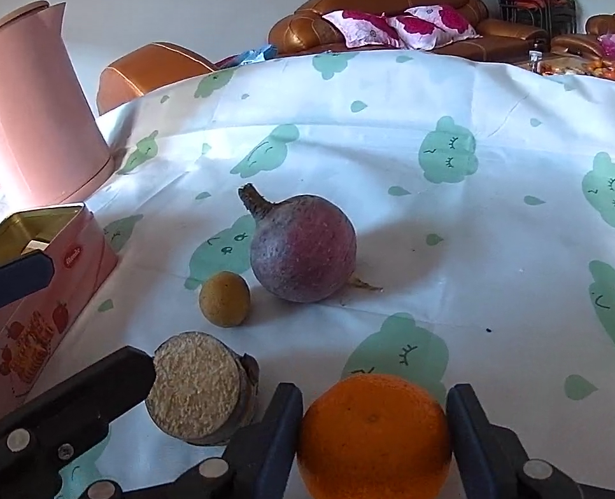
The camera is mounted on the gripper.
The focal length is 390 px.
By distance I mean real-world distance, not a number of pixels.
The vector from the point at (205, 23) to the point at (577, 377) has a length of 2736 mm.
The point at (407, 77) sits 292 mm from the camera.
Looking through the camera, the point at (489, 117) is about 258 mm away.
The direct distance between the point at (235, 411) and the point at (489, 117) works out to 261 mm.
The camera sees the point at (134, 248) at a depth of 261 mm.
